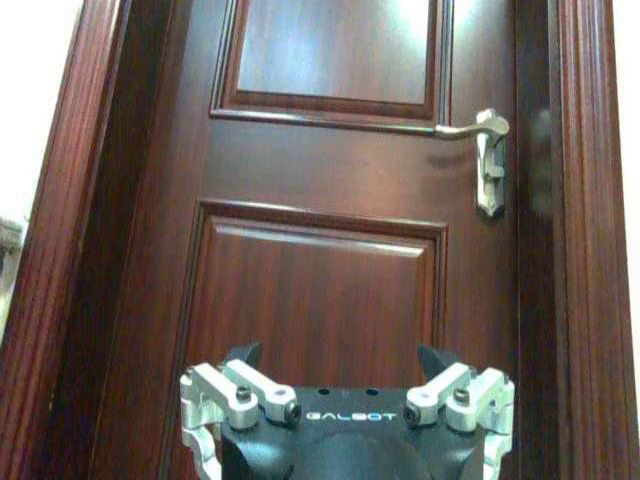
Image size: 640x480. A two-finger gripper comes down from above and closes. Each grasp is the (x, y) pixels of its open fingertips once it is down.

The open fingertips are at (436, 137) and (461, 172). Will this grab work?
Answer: No

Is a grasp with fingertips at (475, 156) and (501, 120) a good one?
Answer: Yes

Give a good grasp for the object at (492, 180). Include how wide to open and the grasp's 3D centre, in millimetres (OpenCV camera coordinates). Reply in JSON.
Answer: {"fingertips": [[460, 118], [471, 158]], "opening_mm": 56, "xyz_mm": [238, -133, 542]}

